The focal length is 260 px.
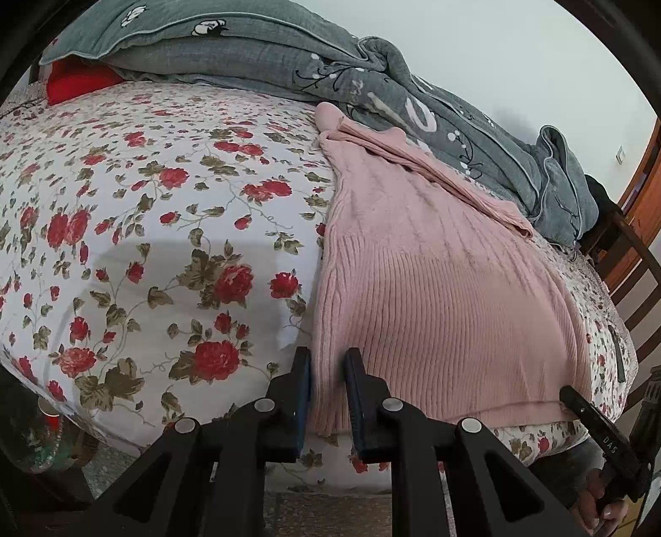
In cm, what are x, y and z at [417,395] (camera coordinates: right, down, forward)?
(4.4, 6.2, 11.3)

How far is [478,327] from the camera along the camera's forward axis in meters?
0.143

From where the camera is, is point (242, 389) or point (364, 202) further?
point (364, 202)

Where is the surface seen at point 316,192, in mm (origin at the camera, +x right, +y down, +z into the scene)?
(-9, -52, 173)

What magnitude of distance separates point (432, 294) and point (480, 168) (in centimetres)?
60.0

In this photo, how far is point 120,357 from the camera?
87 millimetres

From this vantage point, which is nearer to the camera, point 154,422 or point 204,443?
point 204,443

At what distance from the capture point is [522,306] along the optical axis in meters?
0.173

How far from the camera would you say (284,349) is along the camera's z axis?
0.118 metres

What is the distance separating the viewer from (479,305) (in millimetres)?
152

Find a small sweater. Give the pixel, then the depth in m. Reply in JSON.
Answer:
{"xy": [436, 283], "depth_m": 0.147}

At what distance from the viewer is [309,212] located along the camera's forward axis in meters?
0.154

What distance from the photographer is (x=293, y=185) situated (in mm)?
171

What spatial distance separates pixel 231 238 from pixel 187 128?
157 mm

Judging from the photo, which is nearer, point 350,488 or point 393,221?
point 350,488

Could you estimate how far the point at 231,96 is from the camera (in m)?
0.359

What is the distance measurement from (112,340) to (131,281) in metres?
0.031

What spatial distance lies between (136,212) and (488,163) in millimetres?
713
